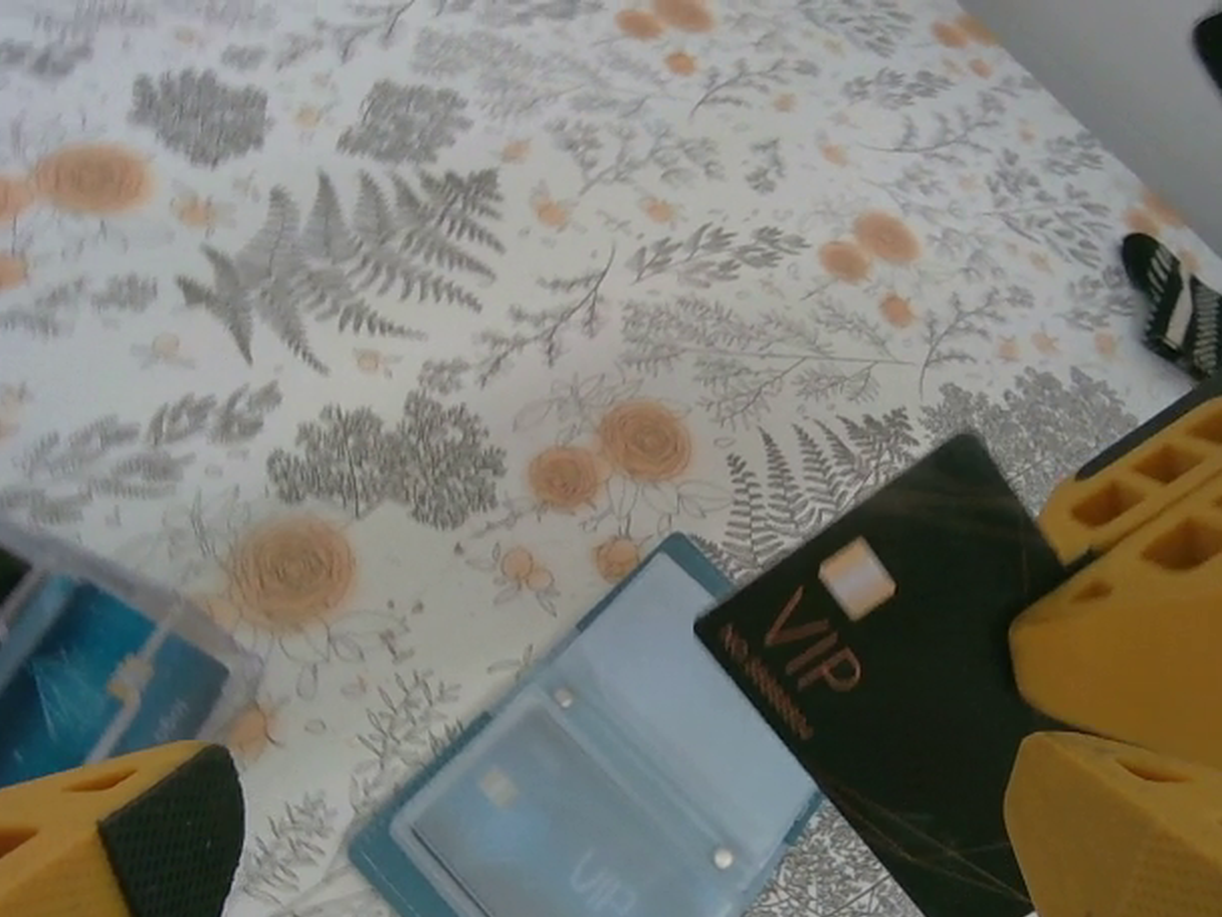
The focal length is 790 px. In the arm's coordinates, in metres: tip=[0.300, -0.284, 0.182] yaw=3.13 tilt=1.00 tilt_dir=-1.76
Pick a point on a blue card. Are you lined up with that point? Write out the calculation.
Blue card: at (609, 815)
Spot straight below the gripper: (474, 882)
Offset right in the image ≈ 0.042 m
Offset up in the image ≈ 0.020 m
Image right, in the arm's axes = (cos(yaw), sin(yaw)) = (cos(3.13), sin(3.13)) = (-1.000, 0.012)
Image up, in the arm's axes = (-sin(yaw), cos(yaw)) = (-0.012, -1.000)
Move = offset right * image right + offset up * image up = 0.042 * (-1.000, 0.012) + 0.020 * (-0.012, -1.000) = (-0.042, -0.019) m
New position = tip + move = (0.300, -0.284) + (-0.042, -0.019) = (0.258, -0.303) m
Distance to move = sqrt((-0.042)^2 + (-0.019)^2) = 0.046 m
Lined up (within 0.02 m)? 0.046 >= 0.02, so no
